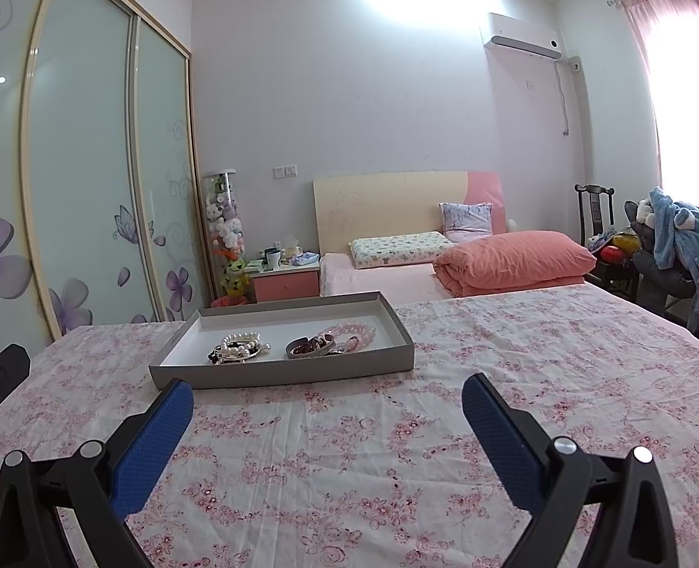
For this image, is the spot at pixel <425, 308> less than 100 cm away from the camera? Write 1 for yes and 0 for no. 1
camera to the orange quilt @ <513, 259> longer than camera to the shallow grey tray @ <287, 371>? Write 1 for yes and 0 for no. 1
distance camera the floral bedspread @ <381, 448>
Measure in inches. 9.9 in
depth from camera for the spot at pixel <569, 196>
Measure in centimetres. 248.0 cm
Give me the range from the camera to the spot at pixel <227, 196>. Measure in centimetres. 207.8 cm
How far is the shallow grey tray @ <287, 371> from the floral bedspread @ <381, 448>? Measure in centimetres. 14.5 cm
